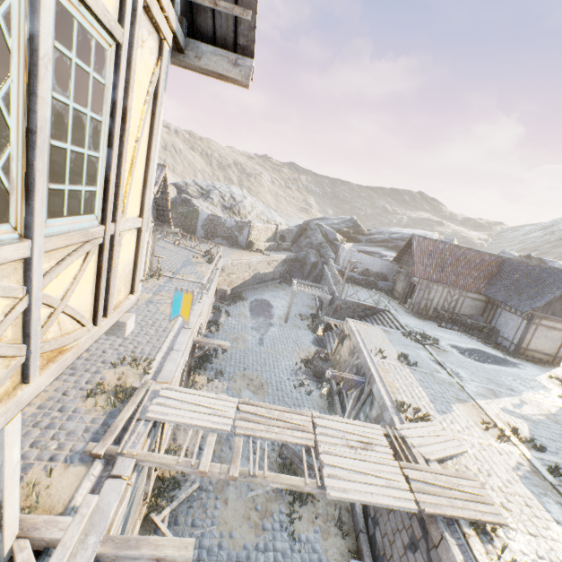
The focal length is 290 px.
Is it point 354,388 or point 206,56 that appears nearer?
point 206,56

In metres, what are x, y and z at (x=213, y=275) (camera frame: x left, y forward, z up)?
(4.60, 19.71, 0.37)

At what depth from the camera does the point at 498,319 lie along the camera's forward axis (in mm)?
20714

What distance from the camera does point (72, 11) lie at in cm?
162

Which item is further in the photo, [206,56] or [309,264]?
[309,264]

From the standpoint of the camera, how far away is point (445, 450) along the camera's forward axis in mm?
8179

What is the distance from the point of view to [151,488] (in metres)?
8.46

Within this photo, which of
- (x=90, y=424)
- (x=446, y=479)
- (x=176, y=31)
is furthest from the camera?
(x=446, y=479)

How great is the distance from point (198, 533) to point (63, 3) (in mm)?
10481

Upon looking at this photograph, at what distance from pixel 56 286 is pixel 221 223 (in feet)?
101

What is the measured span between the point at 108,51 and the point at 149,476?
9.29 m

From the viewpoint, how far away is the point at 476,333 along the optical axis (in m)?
20.7

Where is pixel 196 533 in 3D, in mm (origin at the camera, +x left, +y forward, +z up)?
(2275, 7792, -6840)

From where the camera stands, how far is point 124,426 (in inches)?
259

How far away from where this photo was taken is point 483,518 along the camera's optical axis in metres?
6.16

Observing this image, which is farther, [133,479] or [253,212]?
[253,212]

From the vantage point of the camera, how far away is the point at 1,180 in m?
1.39

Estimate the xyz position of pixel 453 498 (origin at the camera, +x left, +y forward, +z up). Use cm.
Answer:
(-393, 653, -497)

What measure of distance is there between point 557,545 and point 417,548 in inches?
118

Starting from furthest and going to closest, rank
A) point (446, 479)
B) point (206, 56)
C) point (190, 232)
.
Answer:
1. point (190, 232)
2. point (446, 479)
3. point (206, 56)

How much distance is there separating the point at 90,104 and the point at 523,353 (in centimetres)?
2458

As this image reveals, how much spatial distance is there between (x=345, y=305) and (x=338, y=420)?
1483 cm

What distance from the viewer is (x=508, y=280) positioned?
2114 cm
